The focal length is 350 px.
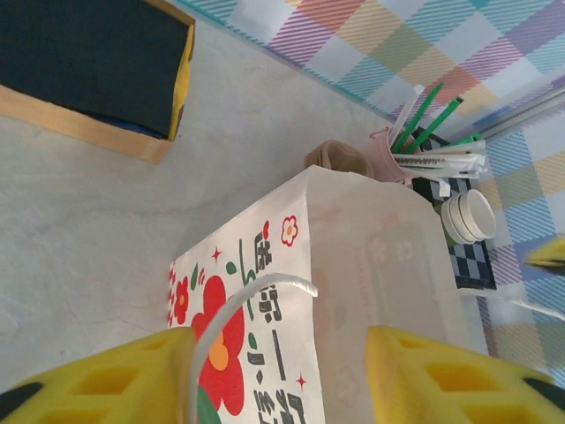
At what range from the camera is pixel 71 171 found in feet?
1.217

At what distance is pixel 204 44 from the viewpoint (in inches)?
21.50

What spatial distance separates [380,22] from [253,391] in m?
0.637

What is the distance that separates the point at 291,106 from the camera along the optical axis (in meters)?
0.618

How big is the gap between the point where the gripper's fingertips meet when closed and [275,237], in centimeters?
11.0

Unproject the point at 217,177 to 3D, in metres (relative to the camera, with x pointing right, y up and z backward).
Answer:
(-0.082, 0.048, -0.477)

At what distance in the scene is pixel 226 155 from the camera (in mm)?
498

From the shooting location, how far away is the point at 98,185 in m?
0.382

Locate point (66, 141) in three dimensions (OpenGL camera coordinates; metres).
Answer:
(-0.232, 0.078, -0.378)

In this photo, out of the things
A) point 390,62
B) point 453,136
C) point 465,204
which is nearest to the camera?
point 465,204

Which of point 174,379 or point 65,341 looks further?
point 65,341

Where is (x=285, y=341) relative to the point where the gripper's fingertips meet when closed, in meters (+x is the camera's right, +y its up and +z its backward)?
(0.003, -0.029, -0.081)

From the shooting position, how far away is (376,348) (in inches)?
3.30

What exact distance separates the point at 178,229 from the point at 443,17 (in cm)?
58.0

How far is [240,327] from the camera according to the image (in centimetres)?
21.5

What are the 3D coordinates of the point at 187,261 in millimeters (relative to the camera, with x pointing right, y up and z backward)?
(-87, -47, -334)

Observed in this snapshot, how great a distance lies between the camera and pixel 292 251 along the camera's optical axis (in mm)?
183

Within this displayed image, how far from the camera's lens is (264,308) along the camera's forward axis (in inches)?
7.63

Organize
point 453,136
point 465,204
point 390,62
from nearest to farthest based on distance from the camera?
point 465,204, point 390,62, point 453,136

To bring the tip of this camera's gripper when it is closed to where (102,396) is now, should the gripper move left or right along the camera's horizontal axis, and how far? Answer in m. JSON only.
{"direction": "left", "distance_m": 0.031}

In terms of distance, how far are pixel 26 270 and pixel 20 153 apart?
0.121 metres

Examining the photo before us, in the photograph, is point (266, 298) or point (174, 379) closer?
point (174, 379)

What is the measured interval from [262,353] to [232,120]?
0.405 m

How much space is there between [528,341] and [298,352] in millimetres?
800

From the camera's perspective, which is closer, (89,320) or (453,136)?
(89,320)

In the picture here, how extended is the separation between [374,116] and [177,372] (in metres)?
0.774

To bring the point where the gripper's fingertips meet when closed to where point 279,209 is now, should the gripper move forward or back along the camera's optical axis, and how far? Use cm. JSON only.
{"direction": "forward", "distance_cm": 11.0}
